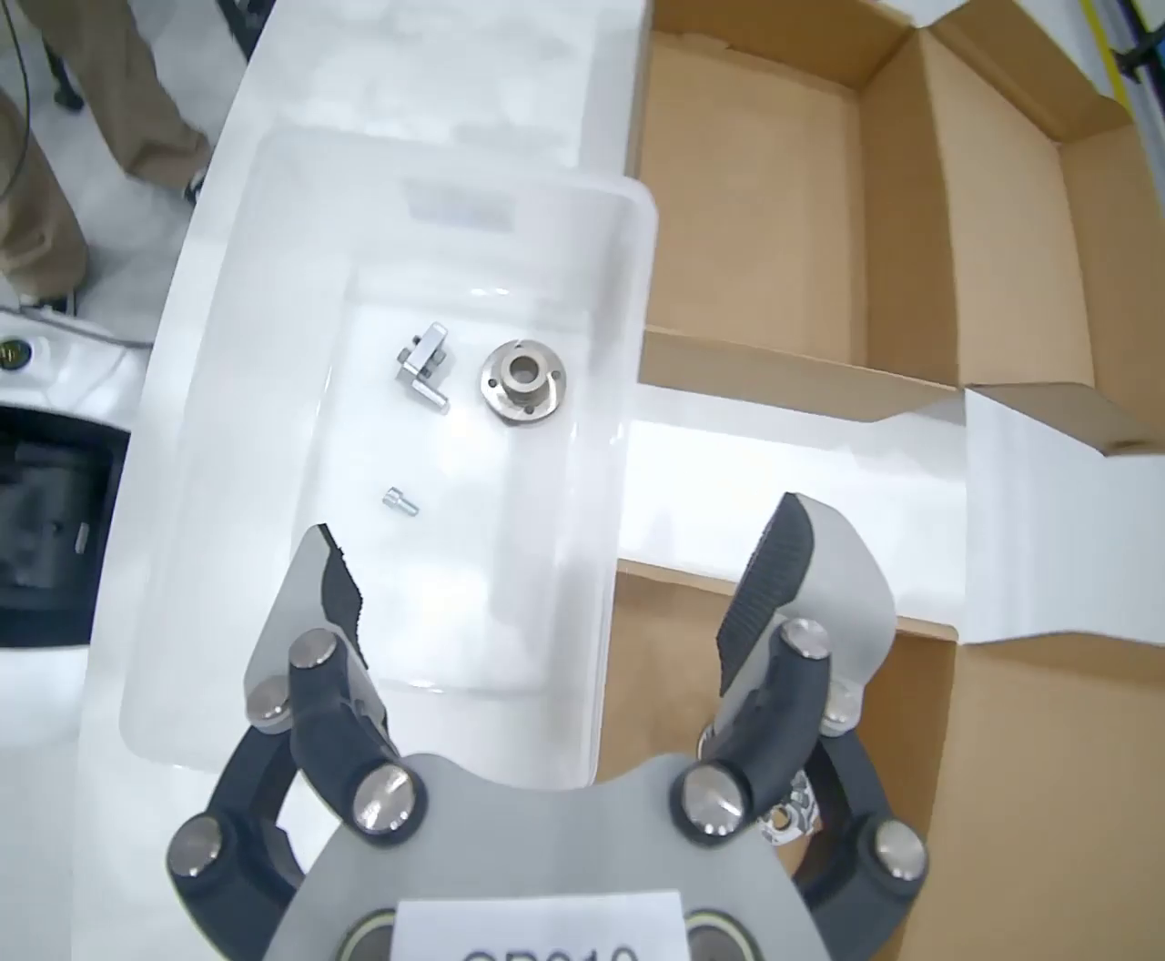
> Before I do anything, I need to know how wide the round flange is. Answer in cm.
5.7 cm
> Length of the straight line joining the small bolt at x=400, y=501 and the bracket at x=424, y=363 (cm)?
9.1 cm
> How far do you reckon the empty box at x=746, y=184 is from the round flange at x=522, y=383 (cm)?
24.5 cm
